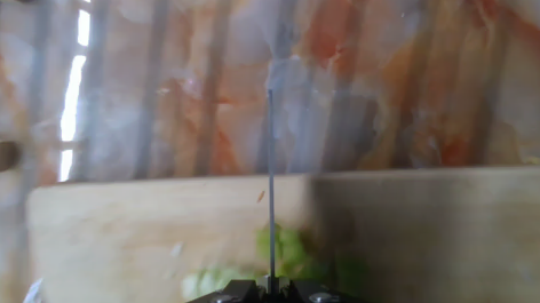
> Could you check if point (363, 189) is closer to the camera than 500 mm?
yes
> Checking: how far is the blade near (270, 173) from my camera right now? Give it in mm.
Around 278 mm.
> Tell me if the blurred scallions near (285, 253) is beyond 200 mm from the camera.
yes
